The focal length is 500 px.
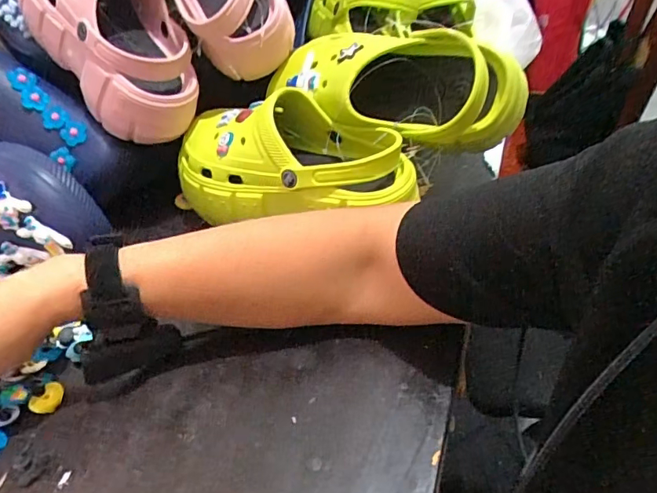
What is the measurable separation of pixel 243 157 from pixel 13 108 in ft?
0.80

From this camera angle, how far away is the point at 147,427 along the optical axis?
34.7cm

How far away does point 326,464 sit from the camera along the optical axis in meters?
0.32

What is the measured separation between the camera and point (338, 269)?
35.9 cm

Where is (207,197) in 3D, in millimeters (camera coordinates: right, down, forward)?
(-118, -48, 484)

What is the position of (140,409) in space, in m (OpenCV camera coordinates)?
(-0.137, 0.118, 0.360)

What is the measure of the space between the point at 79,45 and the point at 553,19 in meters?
1.35

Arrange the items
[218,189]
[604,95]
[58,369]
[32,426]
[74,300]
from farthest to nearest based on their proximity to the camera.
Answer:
[604,95], [218,189], [58,369], [32,426], [74,300]

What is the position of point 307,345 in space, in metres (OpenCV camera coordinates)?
(-0.016, 0.077, 0.386)

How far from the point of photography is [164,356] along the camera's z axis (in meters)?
0.38

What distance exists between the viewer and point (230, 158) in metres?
0.46

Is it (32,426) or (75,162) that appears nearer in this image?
(32,426)

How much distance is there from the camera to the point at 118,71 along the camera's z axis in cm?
44.7

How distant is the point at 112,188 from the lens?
0.52 metres

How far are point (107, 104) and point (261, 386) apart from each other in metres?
0.30

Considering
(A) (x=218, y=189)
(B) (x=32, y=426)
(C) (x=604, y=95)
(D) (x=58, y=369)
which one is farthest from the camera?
(C) (x=604, y=95)

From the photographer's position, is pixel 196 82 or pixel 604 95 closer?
pixel 196 82

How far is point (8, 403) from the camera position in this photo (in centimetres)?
37.4

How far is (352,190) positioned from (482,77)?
5.54 inches

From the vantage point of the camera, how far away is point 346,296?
366mm

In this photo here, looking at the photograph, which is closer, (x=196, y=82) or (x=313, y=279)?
(x=313, y=279)

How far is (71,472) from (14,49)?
478 millimetres

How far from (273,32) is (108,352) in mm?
330
